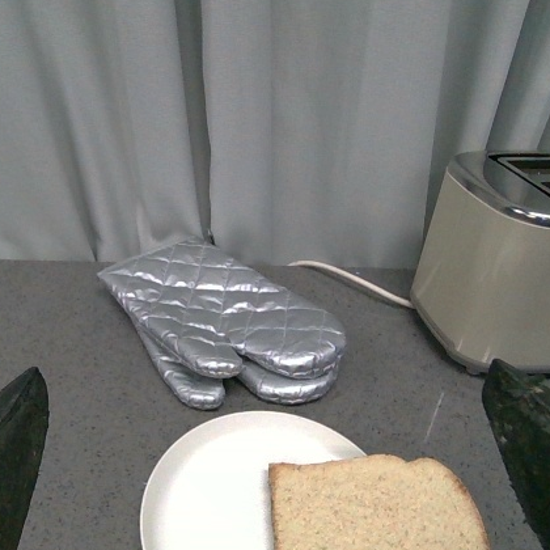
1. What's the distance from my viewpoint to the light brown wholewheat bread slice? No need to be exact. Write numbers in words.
Three hundred fifty-seven millimetres
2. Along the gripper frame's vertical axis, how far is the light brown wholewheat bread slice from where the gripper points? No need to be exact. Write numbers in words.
Two hundred fifty-three millimetres down
